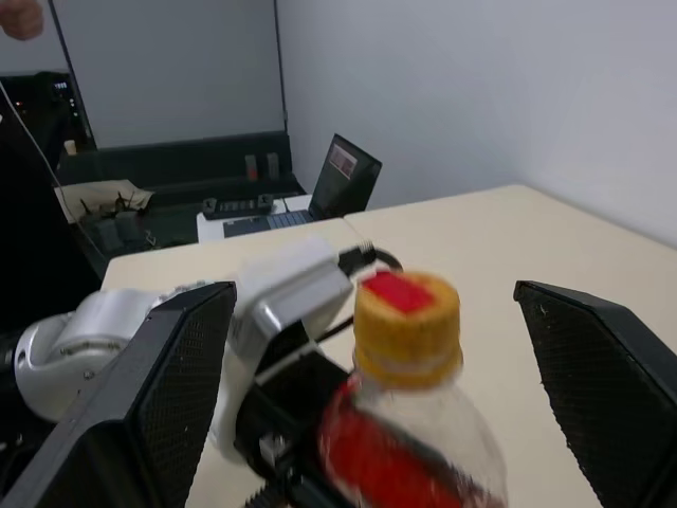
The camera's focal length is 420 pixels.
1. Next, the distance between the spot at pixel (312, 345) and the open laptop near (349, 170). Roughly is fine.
about 77 centimetres
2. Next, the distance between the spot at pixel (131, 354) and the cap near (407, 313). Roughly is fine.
about 6 centimetres
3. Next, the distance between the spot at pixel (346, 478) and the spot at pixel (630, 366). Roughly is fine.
about 8 centimetres
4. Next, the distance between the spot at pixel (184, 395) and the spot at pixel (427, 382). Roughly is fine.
about 6 centimetres
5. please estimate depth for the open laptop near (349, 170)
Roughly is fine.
about 91 centimetres
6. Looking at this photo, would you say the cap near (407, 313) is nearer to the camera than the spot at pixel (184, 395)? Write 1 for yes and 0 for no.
0
